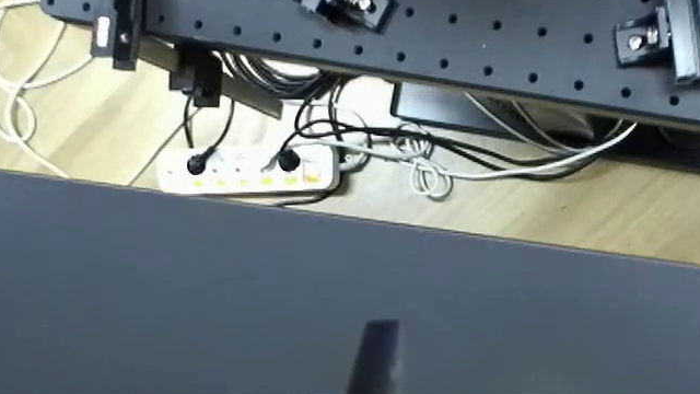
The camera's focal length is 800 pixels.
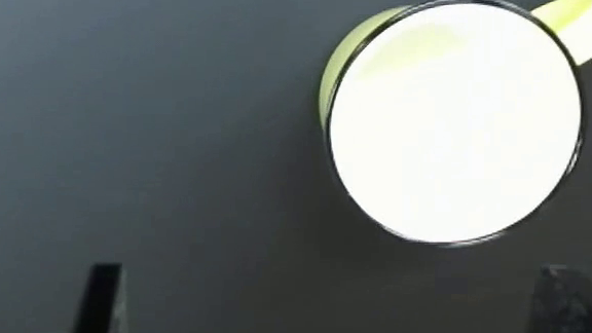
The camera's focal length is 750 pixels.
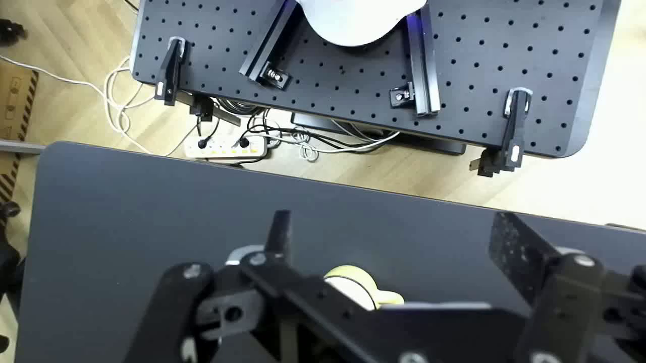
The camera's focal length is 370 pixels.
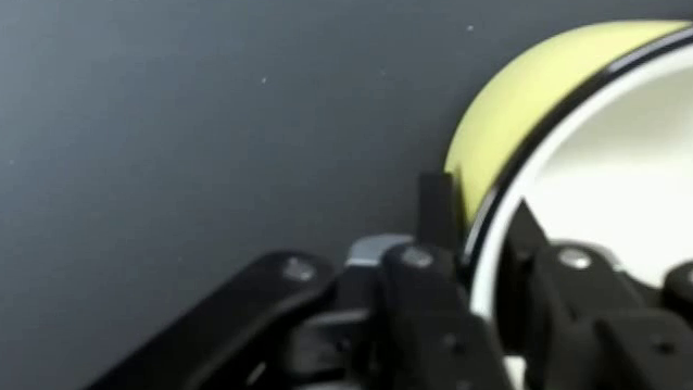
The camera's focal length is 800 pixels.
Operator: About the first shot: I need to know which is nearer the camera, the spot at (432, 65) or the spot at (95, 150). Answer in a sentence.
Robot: Of the spot at (432, 65) and the spot at (95, 150), the lower depth value goes to the spot at (432, 65).
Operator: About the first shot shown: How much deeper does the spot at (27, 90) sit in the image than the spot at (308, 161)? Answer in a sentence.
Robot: Compared with the spot at (308, 161), the spot at (27, 90) is farther from the lens by 0.24 m.
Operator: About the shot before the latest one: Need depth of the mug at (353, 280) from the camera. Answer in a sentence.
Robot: The range from the camera to the mug at (353, 280) is 0.46 m.
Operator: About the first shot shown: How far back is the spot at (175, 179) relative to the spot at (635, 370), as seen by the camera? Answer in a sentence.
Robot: The depth of the spot at (175, 179) exceeds that of the spot at (635, 370) by 1.00 m.
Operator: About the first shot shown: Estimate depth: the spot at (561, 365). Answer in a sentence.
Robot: Looking through the camera, the spot at (561, 365) is about 0.51 m away.
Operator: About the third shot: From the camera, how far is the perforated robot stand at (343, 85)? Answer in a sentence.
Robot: In camera coordinates, the perforated robot stand at (343, 85) has a depth of 0.55 m.
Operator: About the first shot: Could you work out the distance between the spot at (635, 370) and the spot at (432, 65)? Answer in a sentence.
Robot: The segment joining the spot at (635, 370) and the spot at (432, 65) has a length of 0.24 m.
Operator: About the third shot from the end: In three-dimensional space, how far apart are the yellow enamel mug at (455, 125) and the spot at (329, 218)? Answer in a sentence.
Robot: From the yellow enamel mug at (455, 125) to the spot at (329, 218) it is 0.11 m.
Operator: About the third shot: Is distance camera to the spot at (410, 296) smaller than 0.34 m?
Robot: no
